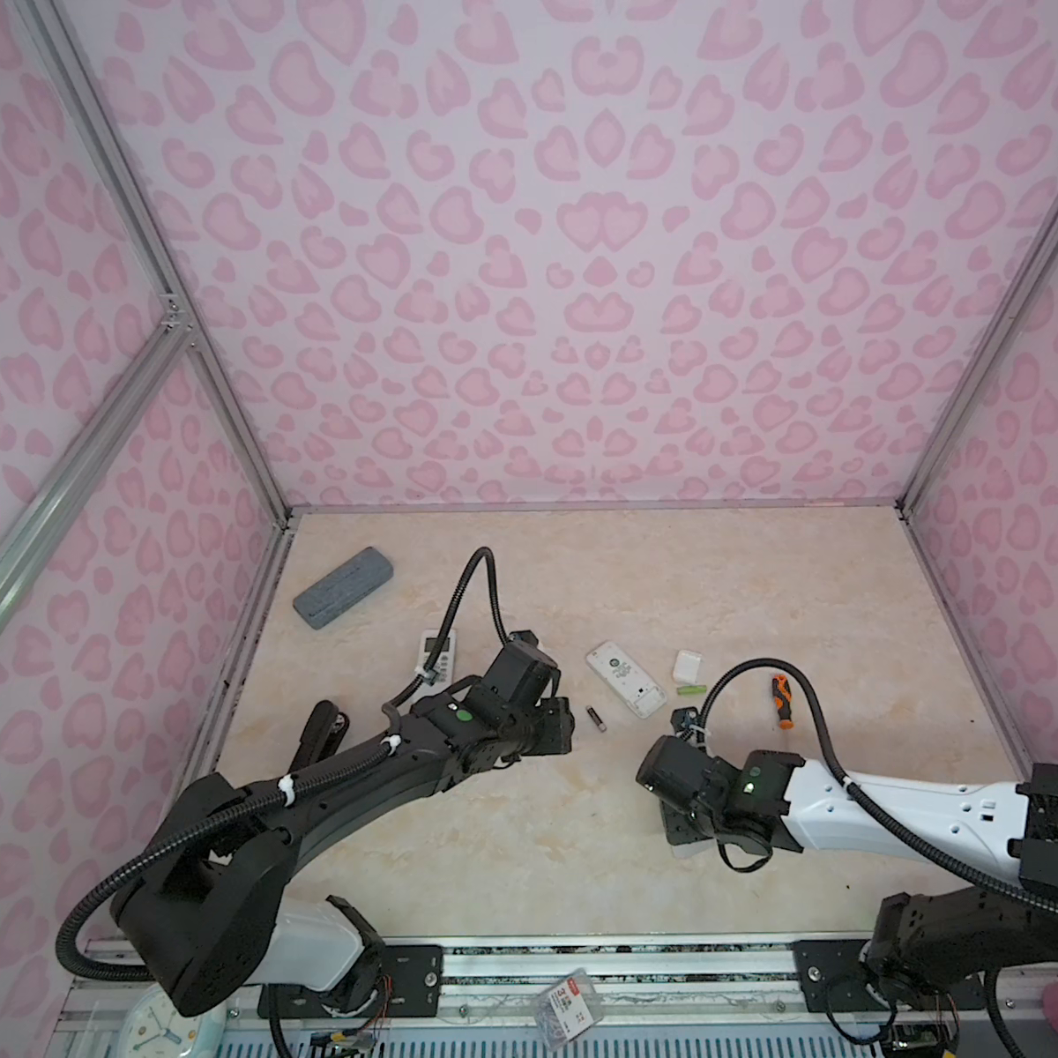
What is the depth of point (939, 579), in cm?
118.1
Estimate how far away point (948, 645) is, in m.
1.040
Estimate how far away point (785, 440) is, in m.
1.169
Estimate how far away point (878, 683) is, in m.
1.009
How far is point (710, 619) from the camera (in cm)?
107.7
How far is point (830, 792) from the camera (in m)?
0.554
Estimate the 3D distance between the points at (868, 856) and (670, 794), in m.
0.363
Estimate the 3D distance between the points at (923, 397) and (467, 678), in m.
0.908
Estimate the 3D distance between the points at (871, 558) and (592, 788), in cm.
64.8
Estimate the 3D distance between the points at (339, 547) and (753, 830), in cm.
85.9
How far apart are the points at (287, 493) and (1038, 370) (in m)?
1.246
